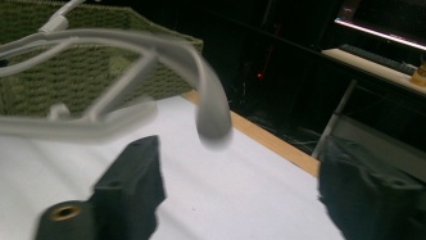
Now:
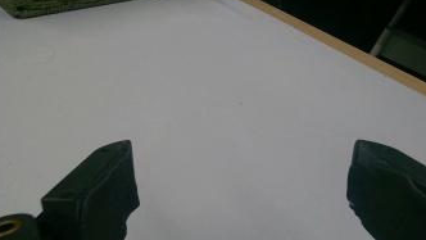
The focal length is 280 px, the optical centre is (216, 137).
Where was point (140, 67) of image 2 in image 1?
hidden
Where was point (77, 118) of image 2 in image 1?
hidden
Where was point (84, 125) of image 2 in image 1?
hidden
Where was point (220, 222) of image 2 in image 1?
out of view
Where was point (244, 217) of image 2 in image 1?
out of view
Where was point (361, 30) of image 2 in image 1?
[314, 114]
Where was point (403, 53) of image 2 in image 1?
[350, 135]
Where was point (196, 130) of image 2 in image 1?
[155, 234]
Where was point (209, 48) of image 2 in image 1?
[172, 155]
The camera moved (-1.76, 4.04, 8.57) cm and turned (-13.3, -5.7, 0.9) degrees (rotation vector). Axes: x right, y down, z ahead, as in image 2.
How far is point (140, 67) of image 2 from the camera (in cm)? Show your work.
In image 1: hidden, so can't triangulate
Estimated depth ≈ 29.4 cm
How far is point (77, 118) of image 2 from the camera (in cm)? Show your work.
In image 1: hidden, so can't triangulate
Estimated depth ≈ 22.7 cm
